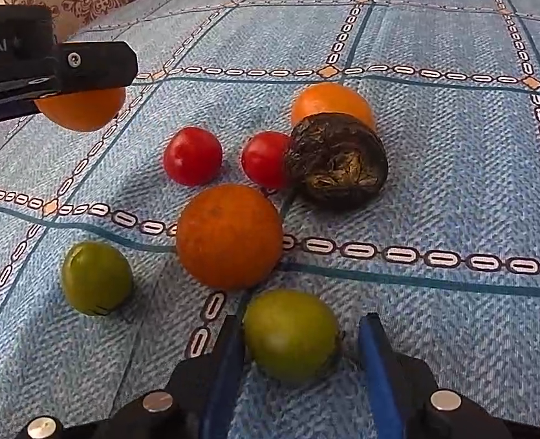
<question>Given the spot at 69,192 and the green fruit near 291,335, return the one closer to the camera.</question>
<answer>Closer: the green fruit near 291,335</answer>
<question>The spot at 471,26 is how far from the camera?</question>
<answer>It's 24.6 centimeters away.</answer>
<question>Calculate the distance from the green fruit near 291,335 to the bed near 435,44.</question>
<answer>My estimate is 22.2 centimeters.</answer>
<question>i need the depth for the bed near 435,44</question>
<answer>About 23.3 centimeters.</answer>
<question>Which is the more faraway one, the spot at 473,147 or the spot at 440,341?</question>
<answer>The spot at 473,147 is further away.</answer>
